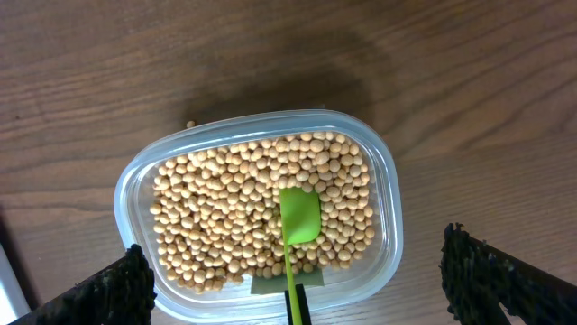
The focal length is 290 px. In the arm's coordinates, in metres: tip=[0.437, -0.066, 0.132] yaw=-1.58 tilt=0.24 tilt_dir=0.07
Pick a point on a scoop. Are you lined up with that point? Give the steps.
Scoop: pixel (299, 202)
Where the gripper would land: (289, 194)
Error right in the image ≈ 0.006 m
Error up in the image ≈ -0.005 m
Image right, in the arm's axes = (cos(yaw), sin(yaw)) = (cos(-1.58), sin(-1.58)) = (-0.009, -1.000)
Image up, in the arm's axes = (-sin(yaw), cos(yaw)) = (1.000, -0.009)
Move = error right · image right + error up · image up = 0.006 · (-0.009, -1.000) + (-0.005) · (1.000, -0.009) = (-0.005, -0.006) m
Target = tip + move = (0.437, -0.066) + (-0.005, -0.006) = (0.432, -0.072) m
Distance to move = √((-0.005)² + (-0.006)²) = 0.008 m
Lined up (within 0.02 m)? 0.008 < 0.02, so yes
